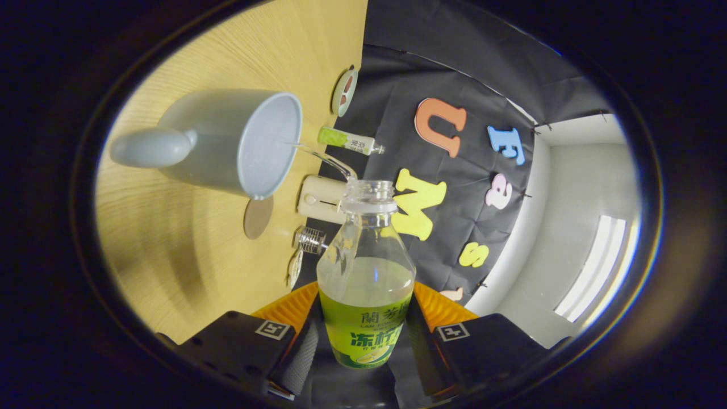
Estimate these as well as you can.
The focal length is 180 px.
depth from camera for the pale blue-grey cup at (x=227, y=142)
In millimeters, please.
The image puts the pale blue-grey cup at (x=227, y=142) at a depth of 66 mm.
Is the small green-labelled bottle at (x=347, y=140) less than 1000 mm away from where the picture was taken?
Yes
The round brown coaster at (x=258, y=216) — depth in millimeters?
From where the picture was taken, the round brown coaster at (x=258, y=216) is about 313 mm away.
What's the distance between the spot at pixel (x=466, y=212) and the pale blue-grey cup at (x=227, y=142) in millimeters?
The segment joining the spot at pixel (x=466, y=212) and the pale blue-grey cup at (x=227, y=142) has a length of 1050 mm.
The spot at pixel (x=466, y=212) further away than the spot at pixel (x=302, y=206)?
Yes
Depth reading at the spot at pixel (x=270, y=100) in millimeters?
The z-distance from the camera to the spot at pixel (x=270, y=100) is 72 mm.
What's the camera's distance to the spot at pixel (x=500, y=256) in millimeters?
The spot at pixel (x=500, y=256) sits 1072 mm from the camera.
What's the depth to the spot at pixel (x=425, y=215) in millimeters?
The distance between the lens and the spot at pixel (x=425, y=215) is 892 mm.
